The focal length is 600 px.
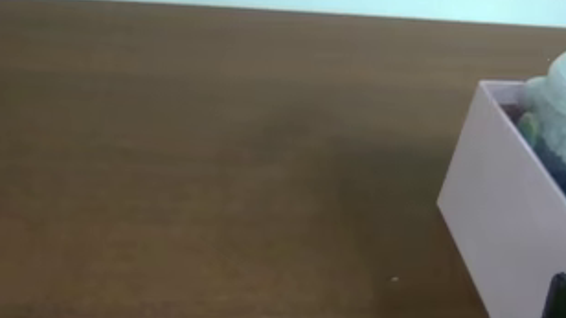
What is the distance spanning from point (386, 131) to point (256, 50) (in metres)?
0.153

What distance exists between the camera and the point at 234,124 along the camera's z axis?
17.35 inches

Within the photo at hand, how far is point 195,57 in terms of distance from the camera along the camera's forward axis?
0.516 metres

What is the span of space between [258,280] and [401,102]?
23.2cm

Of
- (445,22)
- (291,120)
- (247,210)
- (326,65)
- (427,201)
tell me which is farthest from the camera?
(445,22)

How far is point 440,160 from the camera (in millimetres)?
434

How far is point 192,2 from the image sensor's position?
60.4cm

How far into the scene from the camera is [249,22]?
1.925 feet

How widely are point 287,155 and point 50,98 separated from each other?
0.601ft

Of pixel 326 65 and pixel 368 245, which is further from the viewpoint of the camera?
pixel 326 65

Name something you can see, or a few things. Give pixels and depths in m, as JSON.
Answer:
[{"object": "container", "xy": [489, 199], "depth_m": 0.329}]

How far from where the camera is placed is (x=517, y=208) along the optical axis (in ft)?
0.988

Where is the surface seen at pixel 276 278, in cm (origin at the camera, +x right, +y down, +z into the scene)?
(-0.4, 6.3, 32.8)

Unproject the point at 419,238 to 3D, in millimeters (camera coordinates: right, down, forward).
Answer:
(82, 46, 367)

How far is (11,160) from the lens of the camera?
0.375 metres

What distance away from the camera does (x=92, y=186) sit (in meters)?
0.366

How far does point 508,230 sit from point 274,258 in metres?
0.123

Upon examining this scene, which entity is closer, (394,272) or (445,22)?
(394,272)
